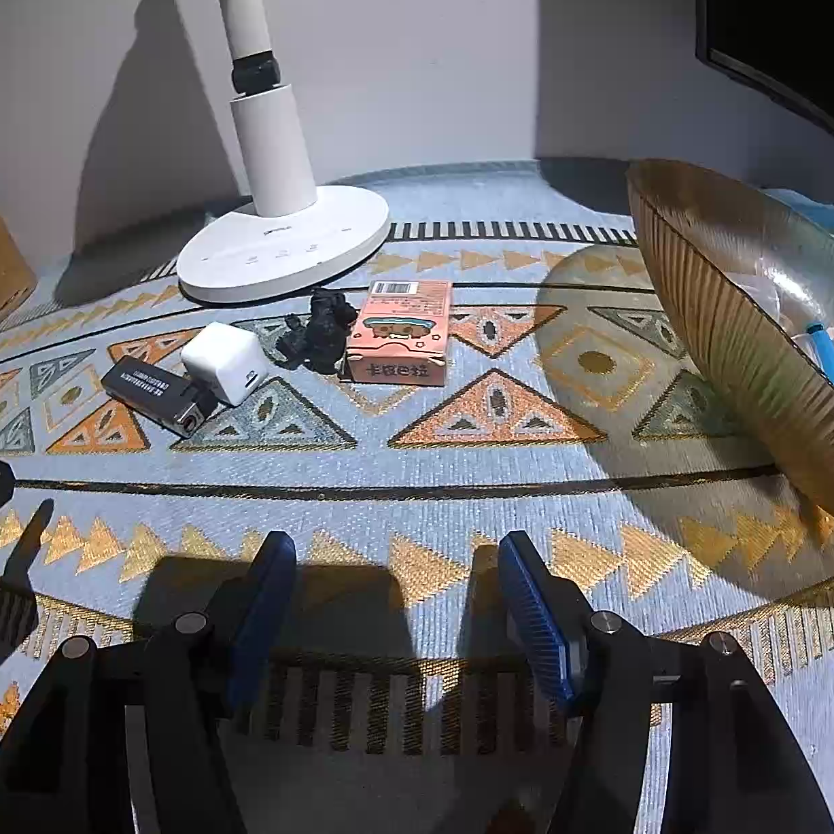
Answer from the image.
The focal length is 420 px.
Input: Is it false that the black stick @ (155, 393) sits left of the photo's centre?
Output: no
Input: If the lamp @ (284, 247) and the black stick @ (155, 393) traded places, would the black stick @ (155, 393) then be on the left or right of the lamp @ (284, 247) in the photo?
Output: right
